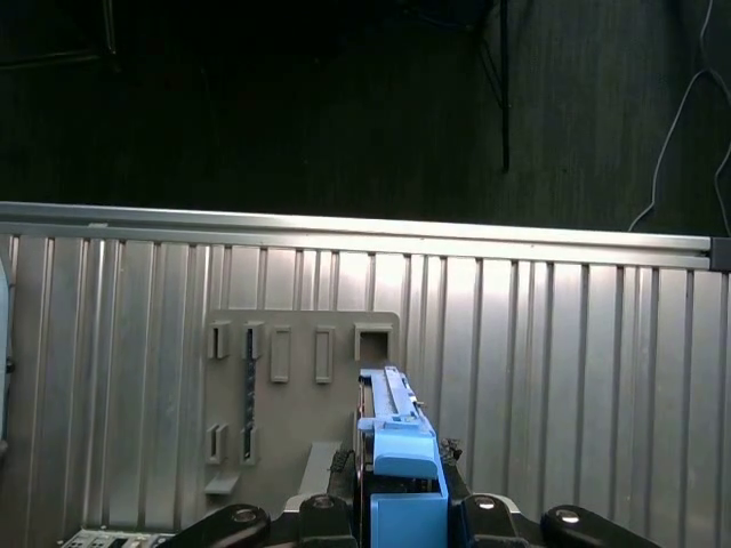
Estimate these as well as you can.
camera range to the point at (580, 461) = 19.4 inches
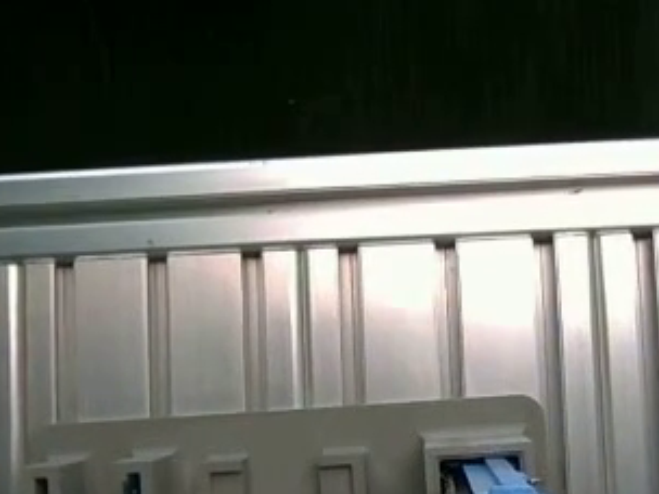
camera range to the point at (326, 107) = 44.6 inches
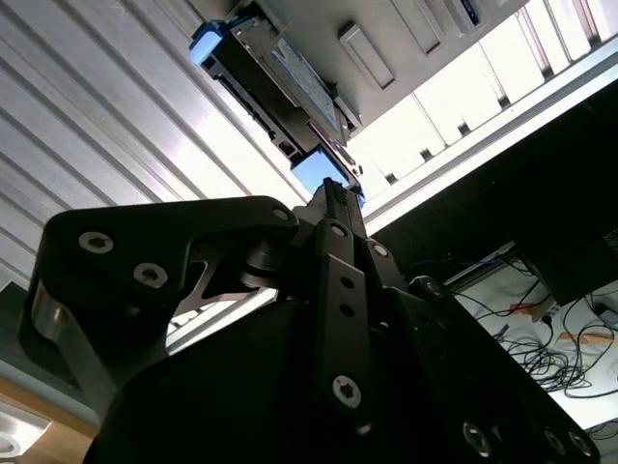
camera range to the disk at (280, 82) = 7.2 inches
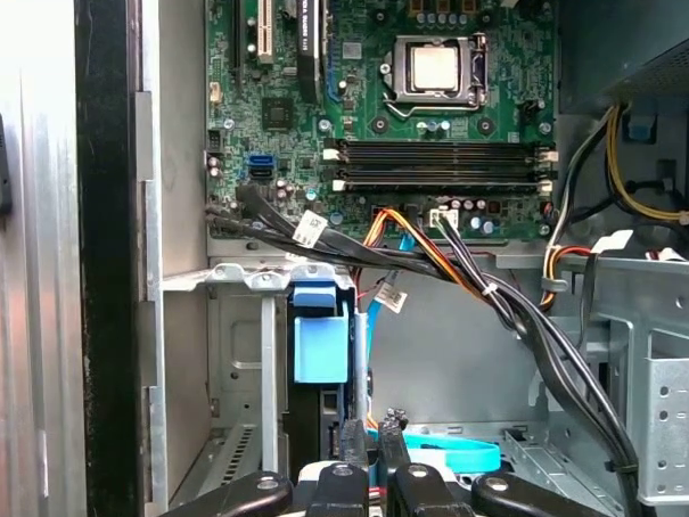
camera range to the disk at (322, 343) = 7.0 inches
